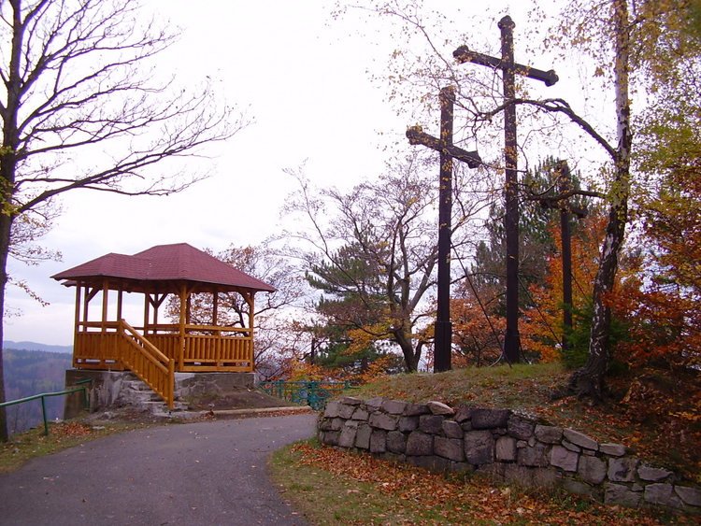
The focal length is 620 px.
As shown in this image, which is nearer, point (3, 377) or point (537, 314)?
point (3, 377)

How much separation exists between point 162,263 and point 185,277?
5.11ft

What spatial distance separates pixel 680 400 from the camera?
6.75 meters

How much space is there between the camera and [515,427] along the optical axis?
727 cm

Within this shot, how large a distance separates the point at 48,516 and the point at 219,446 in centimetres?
442

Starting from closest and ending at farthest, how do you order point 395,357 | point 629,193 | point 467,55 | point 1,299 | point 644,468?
point 644,468
point 629,193
point 467,55
point 1,299
point 395,357

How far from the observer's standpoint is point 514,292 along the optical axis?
36.9 feet

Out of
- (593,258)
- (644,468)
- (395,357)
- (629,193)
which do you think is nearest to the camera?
(644,468)

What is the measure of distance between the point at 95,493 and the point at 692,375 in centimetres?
707

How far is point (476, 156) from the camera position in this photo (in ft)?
33.7

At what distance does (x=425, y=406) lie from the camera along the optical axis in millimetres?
8406

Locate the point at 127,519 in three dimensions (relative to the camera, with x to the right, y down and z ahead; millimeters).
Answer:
(-2203, 2540, 6152)

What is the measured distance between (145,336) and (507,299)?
37.0ft

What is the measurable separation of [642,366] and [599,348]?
58cm

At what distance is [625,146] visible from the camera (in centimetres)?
777

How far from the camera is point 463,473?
7.59 metres

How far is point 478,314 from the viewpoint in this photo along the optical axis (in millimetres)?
22500

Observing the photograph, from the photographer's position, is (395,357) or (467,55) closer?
(467,55)

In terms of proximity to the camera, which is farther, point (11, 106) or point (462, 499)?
point (11, 106)

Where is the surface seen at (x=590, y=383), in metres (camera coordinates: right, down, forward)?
(2.89, 1.45, 7.51)

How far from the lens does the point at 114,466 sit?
8836 millimetres

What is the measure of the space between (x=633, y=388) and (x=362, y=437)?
3902mm

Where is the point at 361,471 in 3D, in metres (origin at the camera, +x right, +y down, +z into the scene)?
(0.14, 2.79, 8.34)
